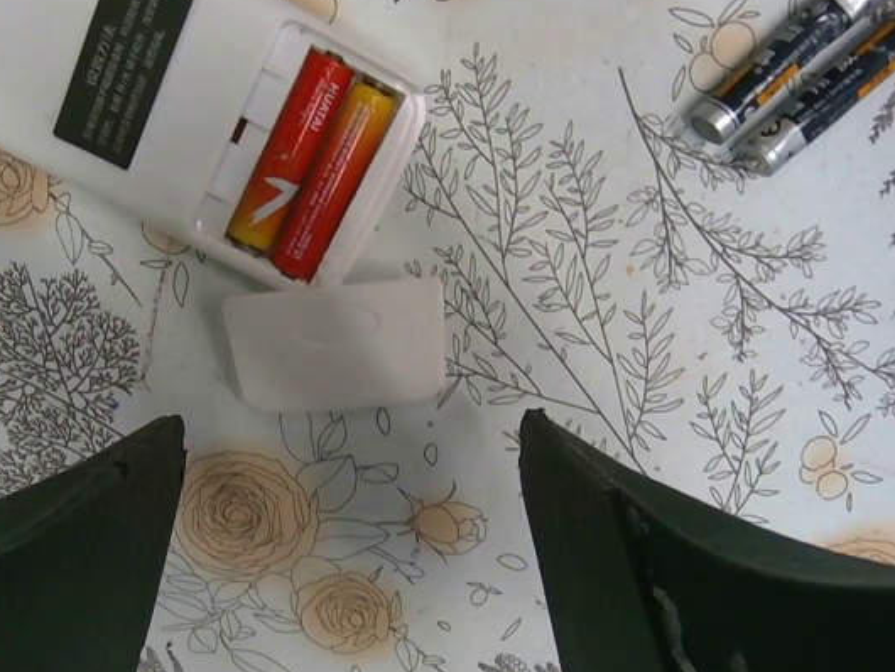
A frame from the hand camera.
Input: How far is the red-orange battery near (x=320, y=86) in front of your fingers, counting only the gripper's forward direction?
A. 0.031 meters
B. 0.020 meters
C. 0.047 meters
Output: C
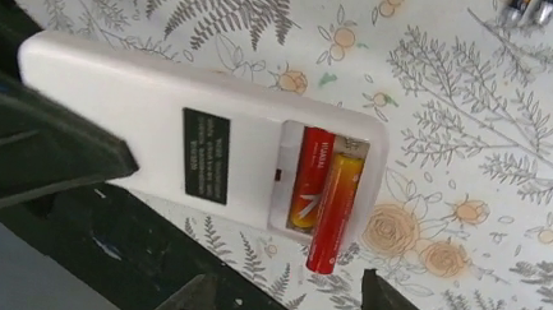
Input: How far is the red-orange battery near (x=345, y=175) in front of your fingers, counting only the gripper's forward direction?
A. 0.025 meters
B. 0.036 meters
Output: B
